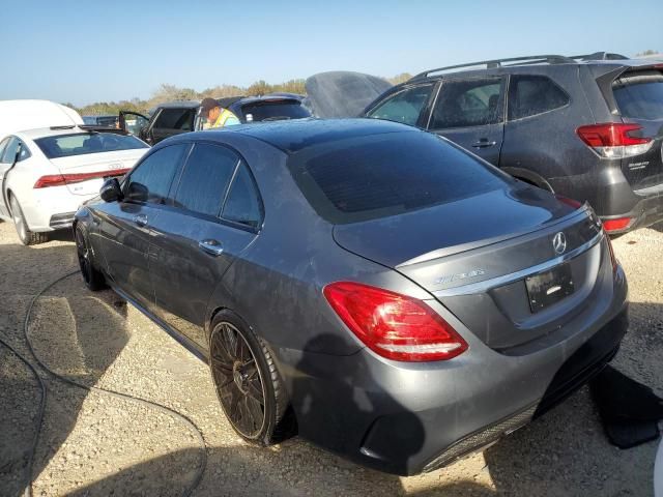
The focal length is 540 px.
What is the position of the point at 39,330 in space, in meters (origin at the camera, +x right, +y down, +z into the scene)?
(-2.36, 0.67, 4.40)

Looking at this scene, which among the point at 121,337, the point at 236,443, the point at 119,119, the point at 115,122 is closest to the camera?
the point at 236,443

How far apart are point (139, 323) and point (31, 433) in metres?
1.48

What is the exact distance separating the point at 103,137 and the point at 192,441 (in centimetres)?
560

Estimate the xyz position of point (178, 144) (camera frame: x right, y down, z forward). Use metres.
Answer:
(-1.02, -0.70, 3.63)

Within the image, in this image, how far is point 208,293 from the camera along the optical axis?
283cm

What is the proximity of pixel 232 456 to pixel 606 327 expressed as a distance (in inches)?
73.8

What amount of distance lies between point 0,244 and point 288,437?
22.1 feet

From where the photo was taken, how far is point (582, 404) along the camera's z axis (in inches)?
114

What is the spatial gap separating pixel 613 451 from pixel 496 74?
12.2ft

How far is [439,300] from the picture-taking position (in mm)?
1964

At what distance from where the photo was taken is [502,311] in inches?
81.3

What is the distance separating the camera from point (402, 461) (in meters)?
2.03

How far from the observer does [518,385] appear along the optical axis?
2.07 meters

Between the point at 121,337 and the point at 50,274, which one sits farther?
the point at 50,274

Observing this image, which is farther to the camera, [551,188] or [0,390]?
[551,188]

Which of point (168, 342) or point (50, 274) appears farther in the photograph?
point (50, 274)

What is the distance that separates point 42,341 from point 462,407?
351 centimetres

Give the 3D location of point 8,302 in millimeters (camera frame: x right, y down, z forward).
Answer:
(-3012, 508, 5074)

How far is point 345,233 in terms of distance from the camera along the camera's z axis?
88.4 inches

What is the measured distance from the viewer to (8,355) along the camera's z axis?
398 cm

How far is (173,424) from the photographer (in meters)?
3.04

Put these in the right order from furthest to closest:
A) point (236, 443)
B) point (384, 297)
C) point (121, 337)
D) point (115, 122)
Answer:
point (115, 122), point (121, 337), point (236, 443), point (384, 297)
